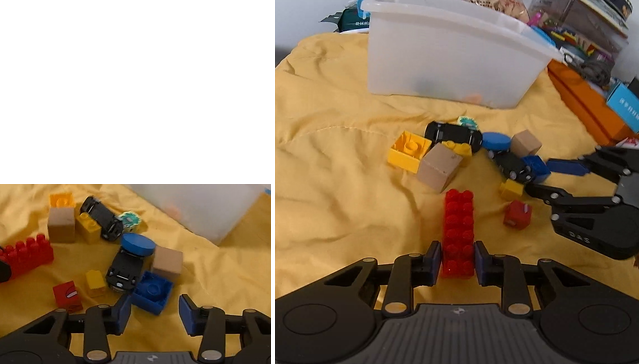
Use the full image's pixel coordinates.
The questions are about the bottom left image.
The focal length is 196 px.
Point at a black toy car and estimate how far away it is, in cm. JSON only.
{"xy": [124, 272], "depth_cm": 17.8}
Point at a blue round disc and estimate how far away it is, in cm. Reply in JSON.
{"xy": [138, 244], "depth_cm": 20.0}
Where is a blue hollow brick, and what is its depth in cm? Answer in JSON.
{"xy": [153, 294], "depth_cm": 17.1}
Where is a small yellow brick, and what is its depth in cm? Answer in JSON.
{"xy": [96, 282], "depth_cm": 16.2}
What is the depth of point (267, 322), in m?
0.073
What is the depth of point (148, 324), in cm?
16.6
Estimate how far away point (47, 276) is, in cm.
16.2
